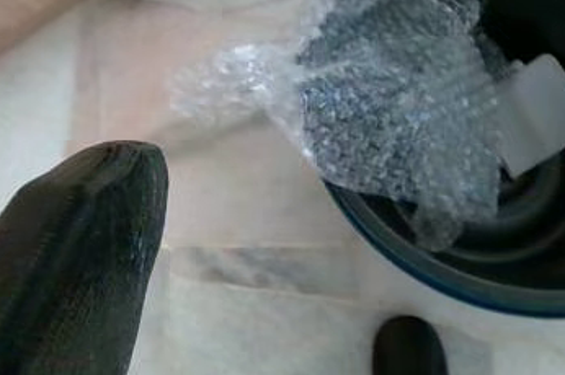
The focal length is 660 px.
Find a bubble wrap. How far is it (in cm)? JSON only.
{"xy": [381, 90], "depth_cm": 42.9}
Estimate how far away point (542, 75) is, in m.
0.650
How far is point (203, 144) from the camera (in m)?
0.720
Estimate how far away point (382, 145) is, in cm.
42.1
